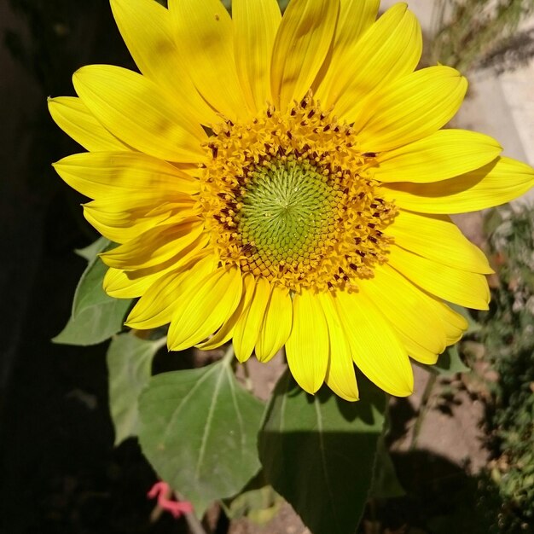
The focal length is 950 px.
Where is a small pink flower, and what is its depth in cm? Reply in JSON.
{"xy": [168, 502], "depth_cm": 49.7}
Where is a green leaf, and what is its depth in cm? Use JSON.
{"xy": [200, 432], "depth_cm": 41.2}
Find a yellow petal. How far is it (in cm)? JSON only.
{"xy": [122, 174], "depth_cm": 33.3}
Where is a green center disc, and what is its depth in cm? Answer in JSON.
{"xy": [286, 210], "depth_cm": 36.9}
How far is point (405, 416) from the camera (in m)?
0.565
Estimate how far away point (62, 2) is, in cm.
58.2
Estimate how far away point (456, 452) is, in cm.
56.6
